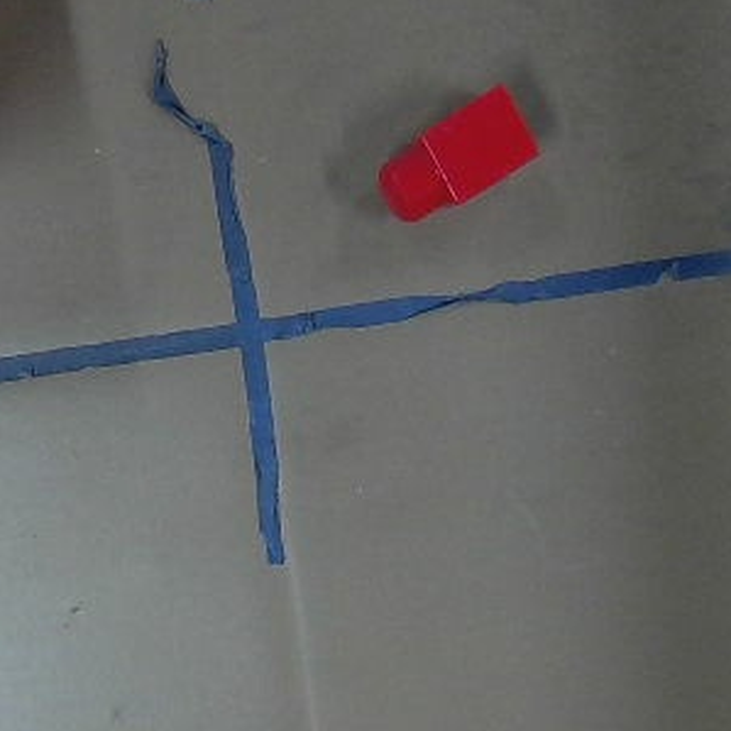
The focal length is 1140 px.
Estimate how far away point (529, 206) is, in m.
0.471
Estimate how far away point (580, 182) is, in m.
0.470
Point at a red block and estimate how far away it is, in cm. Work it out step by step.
Pixel: (460, 152)
Edges: (388, 202), (524, 117)
Size in pixels = sqrt((524 - 388)^2 + (202 - 117)^2) = 160 px
Physical size ≈ 6.0 cm
Distance = focal length * physical size / size in pixels = 1140 * 6.0 / 160 = 42.8 cm
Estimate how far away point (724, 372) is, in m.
0.487
